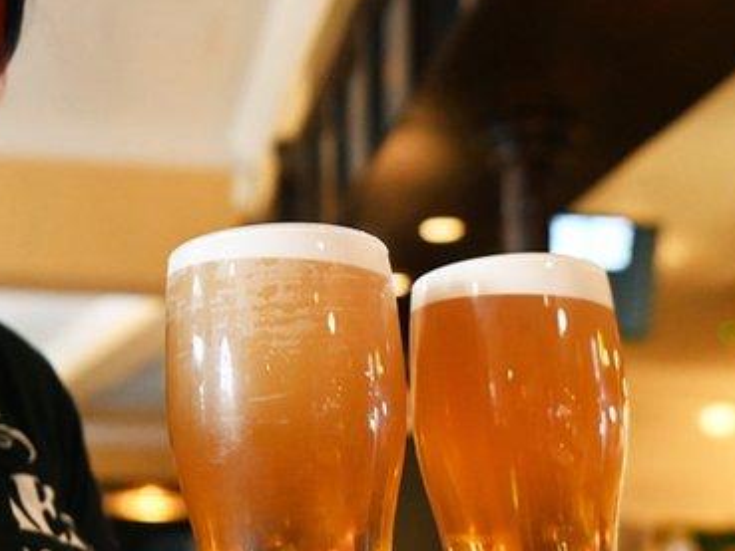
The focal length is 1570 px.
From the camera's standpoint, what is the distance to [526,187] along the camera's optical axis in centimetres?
331

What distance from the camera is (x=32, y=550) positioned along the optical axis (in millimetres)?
977

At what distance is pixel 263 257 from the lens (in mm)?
759

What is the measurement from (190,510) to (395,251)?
3.78 metres

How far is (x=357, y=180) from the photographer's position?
13.0 ft

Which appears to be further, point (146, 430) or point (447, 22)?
point (146, 430)

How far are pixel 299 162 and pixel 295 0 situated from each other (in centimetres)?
55

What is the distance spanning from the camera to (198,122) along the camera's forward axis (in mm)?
5786

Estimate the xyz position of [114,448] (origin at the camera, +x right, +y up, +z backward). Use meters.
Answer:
(-1.80, -1.24, -11.31)

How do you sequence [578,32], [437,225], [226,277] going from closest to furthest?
[226,277], [578,32], [437,225]

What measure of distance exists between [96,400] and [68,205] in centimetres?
497

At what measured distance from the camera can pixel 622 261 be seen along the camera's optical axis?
4863 millimetres

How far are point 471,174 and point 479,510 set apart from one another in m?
2.95

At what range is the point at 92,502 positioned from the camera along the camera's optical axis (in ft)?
3.98

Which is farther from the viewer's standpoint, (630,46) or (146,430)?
(146,430)

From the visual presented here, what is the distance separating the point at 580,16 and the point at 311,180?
219 cm

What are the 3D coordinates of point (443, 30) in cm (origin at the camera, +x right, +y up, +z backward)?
(15, 49, -312)

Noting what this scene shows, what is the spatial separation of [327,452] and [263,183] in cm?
501

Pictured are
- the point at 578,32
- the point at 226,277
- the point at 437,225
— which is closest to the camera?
the point at 226,277

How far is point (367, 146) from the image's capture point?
12.7ft

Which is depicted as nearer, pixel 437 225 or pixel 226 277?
pixel 226 277

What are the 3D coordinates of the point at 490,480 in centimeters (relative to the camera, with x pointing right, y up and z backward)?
(6, -11, -81)

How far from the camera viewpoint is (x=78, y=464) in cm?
121
